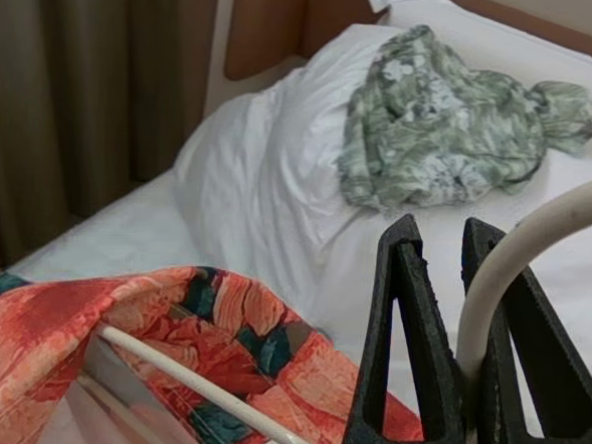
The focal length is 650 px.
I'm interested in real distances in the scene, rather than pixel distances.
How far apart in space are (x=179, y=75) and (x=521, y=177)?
141.9 cm

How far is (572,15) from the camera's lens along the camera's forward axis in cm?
143.5

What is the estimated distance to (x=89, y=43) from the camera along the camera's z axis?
1.901 m

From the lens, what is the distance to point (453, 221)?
954 mm

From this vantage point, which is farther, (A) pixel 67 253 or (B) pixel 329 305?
(A) pixel 67 253

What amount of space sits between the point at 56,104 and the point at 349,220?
1.249m

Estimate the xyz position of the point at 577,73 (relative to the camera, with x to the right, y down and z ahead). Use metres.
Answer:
(0.589, -0.313, 1.305)

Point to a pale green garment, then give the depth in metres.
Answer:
(448, 126), 0.977 metres

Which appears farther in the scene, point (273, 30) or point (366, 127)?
point (273, 30)

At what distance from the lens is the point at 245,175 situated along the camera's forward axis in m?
1.217

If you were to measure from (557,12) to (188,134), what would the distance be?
1202mm

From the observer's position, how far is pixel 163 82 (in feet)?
6.990

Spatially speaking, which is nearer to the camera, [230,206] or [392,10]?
[230,206]

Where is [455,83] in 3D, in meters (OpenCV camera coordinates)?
(0.259, -0.223, 1.033)

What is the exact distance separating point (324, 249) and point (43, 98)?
1147 mm

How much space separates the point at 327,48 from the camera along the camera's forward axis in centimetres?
121.8

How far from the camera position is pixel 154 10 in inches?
80.37

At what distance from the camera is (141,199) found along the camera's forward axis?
1.413 metres
